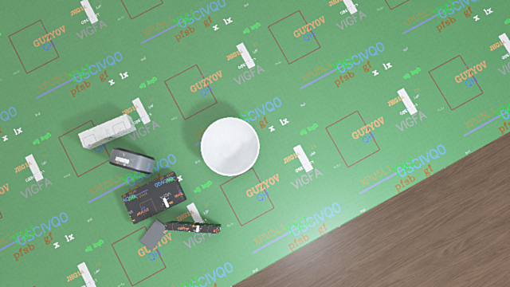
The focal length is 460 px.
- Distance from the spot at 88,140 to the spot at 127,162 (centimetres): 11.5
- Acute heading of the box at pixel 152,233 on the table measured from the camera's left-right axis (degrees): 52
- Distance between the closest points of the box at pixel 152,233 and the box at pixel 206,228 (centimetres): 0.6
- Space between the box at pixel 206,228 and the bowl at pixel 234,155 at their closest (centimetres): 9.7
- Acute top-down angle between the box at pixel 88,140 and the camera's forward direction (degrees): 72
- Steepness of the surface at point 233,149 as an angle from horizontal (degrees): 0
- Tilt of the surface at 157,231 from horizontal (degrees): 0
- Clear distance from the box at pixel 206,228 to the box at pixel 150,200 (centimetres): 2.6
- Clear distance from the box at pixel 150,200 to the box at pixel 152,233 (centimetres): 0.9
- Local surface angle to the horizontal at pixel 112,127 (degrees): 0
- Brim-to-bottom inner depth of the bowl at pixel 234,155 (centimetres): 5.1
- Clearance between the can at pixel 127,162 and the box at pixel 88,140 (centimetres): 2.7
